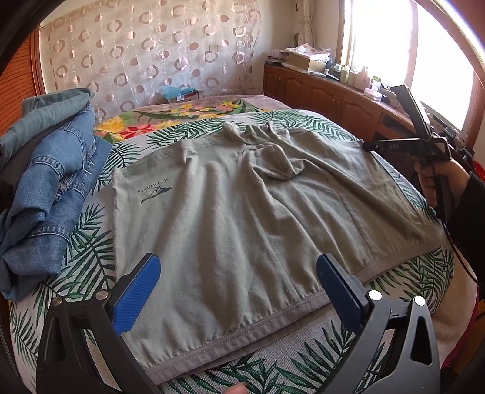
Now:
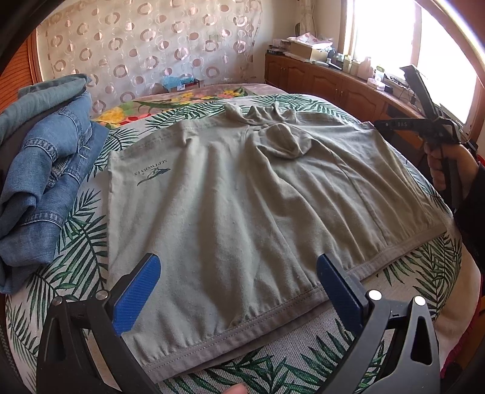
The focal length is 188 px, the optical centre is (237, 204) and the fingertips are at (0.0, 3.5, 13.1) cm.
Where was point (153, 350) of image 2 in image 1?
[159, 354]
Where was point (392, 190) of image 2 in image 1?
[382, 208]
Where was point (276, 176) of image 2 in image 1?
[270, 197]
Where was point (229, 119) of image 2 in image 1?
[226, 138]
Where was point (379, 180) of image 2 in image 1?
[369, 198]
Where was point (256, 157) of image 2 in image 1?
[252, 178]
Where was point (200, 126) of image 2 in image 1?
[199, 145]
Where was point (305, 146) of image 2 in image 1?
[297, 167]
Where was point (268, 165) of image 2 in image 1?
[263, 186]
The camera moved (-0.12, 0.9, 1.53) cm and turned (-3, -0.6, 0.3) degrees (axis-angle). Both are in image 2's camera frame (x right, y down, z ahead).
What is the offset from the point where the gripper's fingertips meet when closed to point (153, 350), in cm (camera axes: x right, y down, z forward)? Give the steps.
Match in image 1: (159, 354)
Lens distortion: too large to triangulate
Estimated depth ≈ 7.7 cm
Right of the camera ≈ -5.0 cm
Down from the camera ≈ 8.6 cm
Offset = (right, down, depth) - fingertips = (-5.0, 8.6, 7.7) - (0.0, 3.5, 13.1) = (-5.0, 5.1, -5.4) cm
Is that point where the fingertips would close? no
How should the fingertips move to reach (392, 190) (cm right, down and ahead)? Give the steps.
Match in image 1: (382, 208)
Lens distortion: too large to triangulate
Estimated depth ≈ 16.5 cm
Right of the camera ≈ 18.2 cm
Down from the camera ≈ -1.7 cm
Offset = (right, down, depth) - fingertips = (18.2, -1.7, 16.5) - (0.0, 3.5, 13.1) = (18.2, -5.2, 3.4) cm
Is that point where the fingertips would close? no
